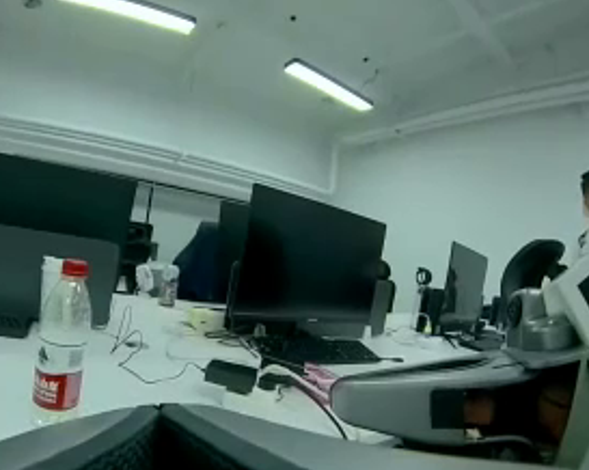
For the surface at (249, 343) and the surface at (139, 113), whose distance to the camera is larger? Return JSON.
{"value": "surface at (139, 113)"}
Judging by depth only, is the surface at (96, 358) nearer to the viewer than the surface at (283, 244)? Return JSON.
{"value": true}
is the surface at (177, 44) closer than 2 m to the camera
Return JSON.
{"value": false}
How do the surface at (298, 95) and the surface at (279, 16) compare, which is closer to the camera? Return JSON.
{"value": "surface at (279, 16)"}
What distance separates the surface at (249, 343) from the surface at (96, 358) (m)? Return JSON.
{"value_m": 0.50}
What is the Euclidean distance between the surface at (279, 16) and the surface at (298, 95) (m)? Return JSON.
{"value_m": 1.49}
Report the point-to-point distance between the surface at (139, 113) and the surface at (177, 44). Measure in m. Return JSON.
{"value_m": 0.92}
